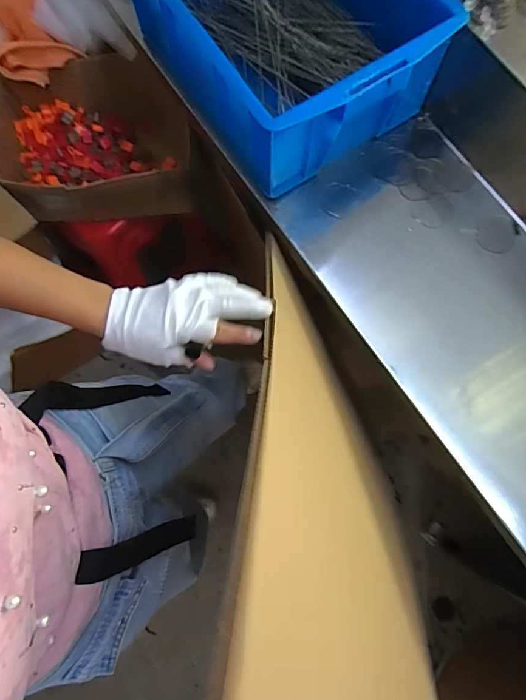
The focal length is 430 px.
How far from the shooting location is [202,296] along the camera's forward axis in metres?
0.439

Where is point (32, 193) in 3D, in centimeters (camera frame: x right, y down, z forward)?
(-45.5, -30.1, 87.0)

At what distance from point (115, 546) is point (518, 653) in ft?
3.849

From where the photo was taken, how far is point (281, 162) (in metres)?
0.603

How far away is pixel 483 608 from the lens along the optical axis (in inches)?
44.57

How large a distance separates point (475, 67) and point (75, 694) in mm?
1753

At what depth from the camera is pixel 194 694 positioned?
1145mm

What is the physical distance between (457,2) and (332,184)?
9.98 inches

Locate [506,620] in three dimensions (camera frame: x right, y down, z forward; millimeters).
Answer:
(649, 732, 1088)

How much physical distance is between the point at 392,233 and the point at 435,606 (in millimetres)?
1121

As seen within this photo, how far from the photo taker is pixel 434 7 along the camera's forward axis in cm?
60.0

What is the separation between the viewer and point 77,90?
0.956 m

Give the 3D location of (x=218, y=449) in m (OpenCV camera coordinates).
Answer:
(-0.141, 0.326, 1.340)

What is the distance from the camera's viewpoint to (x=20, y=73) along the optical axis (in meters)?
0.891

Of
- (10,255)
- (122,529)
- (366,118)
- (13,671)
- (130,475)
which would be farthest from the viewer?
(366,118)

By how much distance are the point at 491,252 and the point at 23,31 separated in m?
0.954

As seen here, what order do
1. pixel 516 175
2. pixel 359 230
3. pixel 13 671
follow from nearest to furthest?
pixel 13 671, pixel 359 230, pixel 516 175

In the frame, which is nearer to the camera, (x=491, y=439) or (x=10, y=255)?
(x=10, y=255)

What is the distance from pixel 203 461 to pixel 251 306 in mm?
995

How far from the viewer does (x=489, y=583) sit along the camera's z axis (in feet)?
3.720

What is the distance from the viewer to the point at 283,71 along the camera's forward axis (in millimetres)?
652

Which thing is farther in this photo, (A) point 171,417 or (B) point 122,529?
(A) point 171,417

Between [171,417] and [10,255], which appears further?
[171,417]
